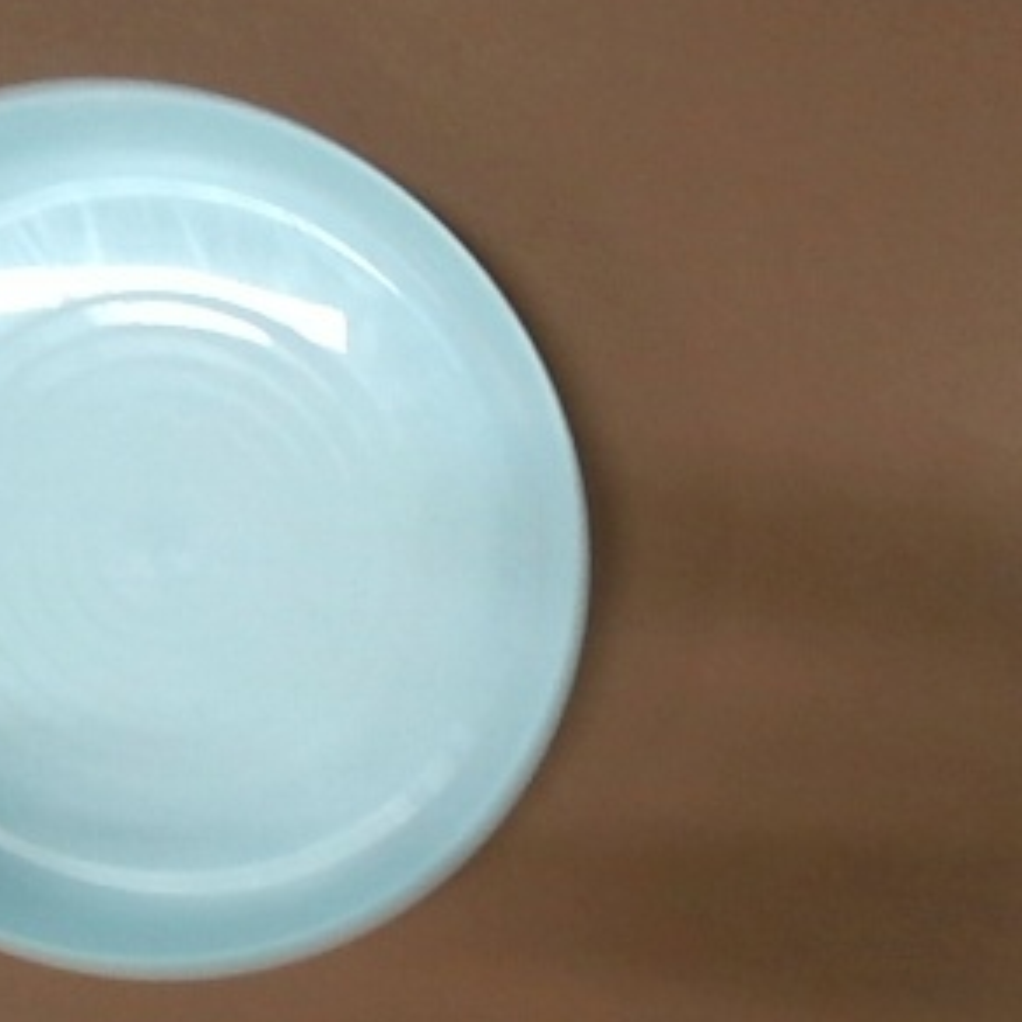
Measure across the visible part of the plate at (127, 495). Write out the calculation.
Physical size: about 18.7 cm
Edges: (131, 82), (131, 971)
Size in pixels = 971 - 82 = 889 px
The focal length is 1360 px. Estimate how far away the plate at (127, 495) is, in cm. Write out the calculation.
Depth = focal length * physical size / size in pixels = 1360 * 18.7 / 889 = 28.6 cm
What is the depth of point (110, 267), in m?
0.283
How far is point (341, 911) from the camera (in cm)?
30.6
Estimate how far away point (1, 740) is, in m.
0.301
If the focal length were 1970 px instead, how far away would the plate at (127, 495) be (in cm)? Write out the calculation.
Depth = focal length * physical size / size in pixels = 1970 * 18.7 / 889 = 41.4 cm
